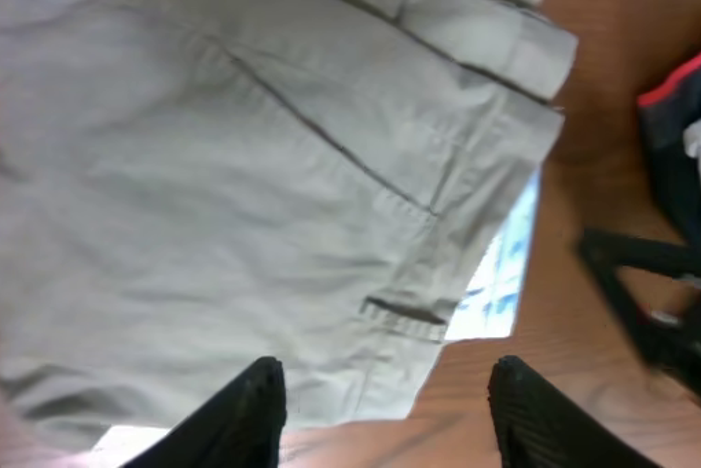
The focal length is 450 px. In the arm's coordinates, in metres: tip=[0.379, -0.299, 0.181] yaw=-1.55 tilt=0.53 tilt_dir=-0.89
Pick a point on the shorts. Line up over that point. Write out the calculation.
Shorts: at (221, 179)
Spot straight below the gripper: (263, 247)
Gap right in the picture ~ -0.018 m
Gap up in the picture ~ 0.035 m
Picture right, in the arm's axes = (cos(yaw), sin(yaw)) = (cos(-1.55), sin(-1.55)) = (0.021, -1.000)
Picture up, in the arm's axes = (-sin(yaw), cos(yaw)) = (1.000, 0.021)
Move = gap right * picture right + gap up * picture up = -0.018 * (0.021, -1.000) + 0.035 * (1.000, 0.021) = (0.035, 0.019) m
New position = tip + move = (0.379, -0.299) + (0.035, 0.019) = (0.414, -0.280) m
Length of the move = sqrt(0.035**2 + 0.019**2) = 0.040 m
Lined up before the move (within 0.02 m)? 0.040 >= 0.02, so no
